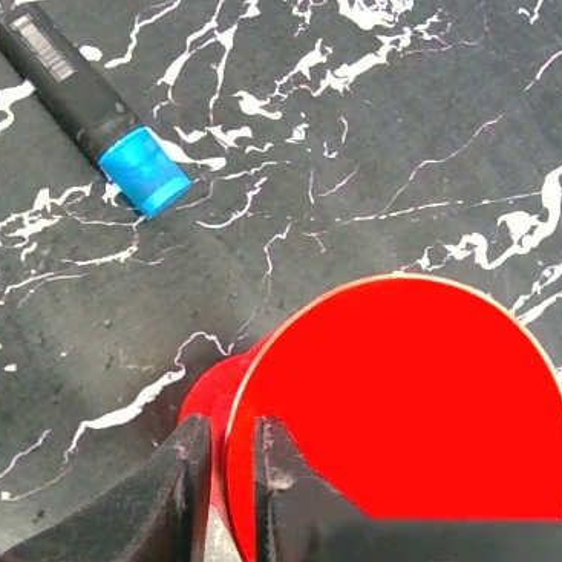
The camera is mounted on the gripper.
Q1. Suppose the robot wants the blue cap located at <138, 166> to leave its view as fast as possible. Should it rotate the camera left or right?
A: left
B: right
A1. B: right

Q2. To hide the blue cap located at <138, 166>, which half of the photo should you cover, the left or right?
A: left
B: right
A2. A: left

